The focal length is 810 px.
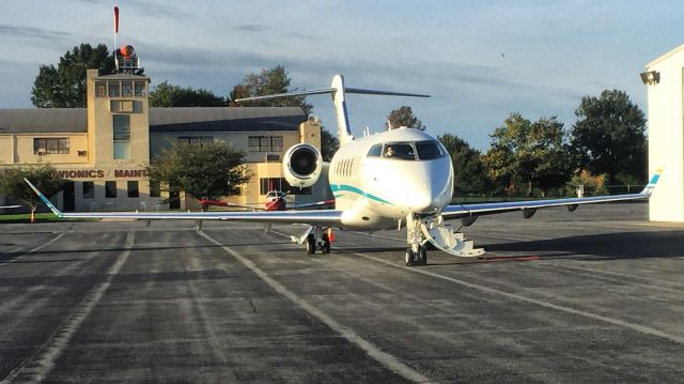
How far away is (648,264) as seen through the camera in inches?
734

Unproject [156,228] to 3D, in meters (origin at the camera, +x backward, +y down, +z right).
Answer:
(-46.44, 2.10, -10.70)

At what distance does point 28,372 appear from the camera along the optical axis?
798 centimetres

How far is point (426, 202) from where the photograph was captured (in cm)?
1778

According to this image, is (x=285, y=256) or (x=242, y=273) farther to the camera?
(x=285, y=256)

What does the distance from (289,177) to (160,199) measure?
52.6 m

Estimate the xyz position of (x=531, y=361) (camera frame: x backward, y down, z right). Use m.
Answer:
(-8.17, 1.71, 1.93)

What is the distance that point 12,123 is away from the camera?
256 ft

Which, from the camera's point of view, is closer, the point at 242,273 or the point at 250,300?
the point at 250,300

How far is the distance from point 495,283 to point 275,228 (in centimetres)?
2819

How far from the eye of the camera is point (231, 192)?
70938mm

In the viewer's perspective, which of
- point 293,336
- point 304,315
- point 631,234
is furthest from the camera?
point 631,234

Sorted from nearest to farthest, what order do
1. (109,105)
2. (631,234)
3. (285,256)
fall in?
(285,256)
(631,234)
(109,105)

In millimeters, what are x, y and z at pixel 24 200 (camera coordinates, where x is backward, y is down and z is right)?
(-67500, 717, -26659)

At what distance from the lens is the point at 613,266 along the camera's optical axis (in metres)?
18.2

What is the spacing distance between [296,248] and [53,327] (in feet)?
52.7

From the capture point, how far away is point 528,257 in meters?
21.1

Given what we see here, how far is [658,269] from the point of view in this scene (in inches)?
694

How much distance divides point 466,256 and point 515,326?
8829 mm

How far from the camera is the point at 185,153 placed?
227 ft

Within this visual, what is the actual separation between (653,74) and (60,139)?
5633cm

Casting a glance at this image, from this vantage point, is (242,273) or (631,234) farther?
(631,234)

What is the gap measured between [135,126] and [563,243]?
56.3 metres
